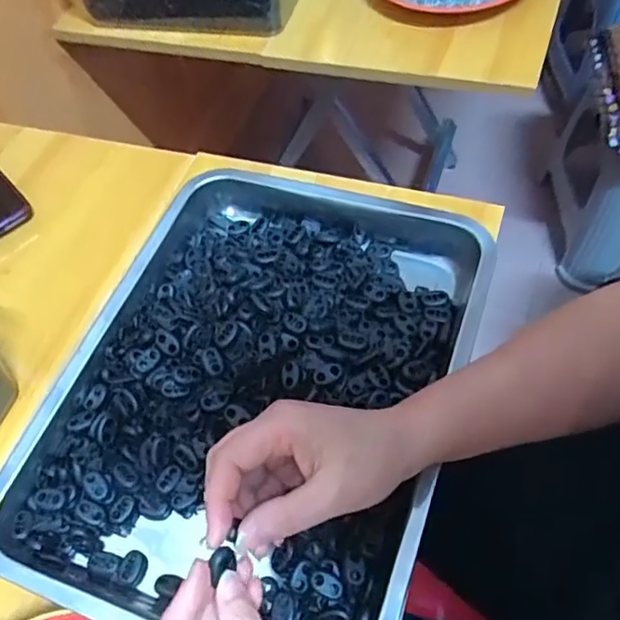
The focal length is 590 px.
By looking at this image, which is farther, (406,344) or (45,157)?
(45,157)

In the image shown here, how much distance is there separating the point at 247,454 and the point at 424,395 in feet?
0.384

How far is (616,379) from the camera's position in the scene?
376mm

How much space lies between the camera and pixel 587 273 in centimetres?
125.5

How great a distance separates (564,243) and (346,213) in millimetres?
873

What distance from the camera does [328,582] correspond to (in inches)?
13.72

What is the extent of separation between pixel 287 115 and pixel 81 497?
44.74 inches

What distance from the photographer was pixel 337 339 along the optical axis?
0.422m

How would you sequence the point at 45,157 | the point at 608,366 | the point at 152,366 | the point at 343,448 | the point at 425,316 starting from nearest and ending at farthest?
the point at 343,448 → the point at 608,366 → the point at 152,366 → the point at 425,316 → the point at 45,157

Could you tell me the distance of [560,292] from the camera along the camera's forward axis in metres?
1.231

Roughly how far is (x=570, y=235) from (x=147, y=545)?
1.100 meters

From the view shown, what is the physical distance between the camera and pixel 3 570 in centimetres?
35.0

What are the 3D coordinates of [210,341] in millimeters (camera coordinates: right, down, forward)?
(-71, 23, 419)

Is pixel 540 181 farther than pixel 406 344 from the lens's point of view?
Yes

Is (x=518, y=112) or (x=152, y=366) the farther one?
(x=518, y=112)

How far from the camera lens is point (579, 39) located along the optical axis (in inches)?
77.54

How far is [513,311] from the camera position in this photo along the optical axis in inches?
47.53

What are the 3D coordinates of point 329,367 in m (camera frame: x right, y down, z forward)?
(0.013, 0.040, 0.405)

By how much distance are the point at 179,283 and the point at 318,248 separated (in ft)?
0.400

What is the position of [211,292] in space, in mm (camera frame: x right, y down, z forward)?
(-77, -13, 459)

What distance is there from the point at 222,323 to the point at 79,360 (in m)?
0.110

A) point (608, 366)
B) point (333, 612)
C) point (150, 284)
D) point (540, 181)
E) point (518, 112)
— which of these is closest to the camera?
point (333, 612)

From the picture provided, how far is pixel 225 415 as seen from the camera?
1.303 ft
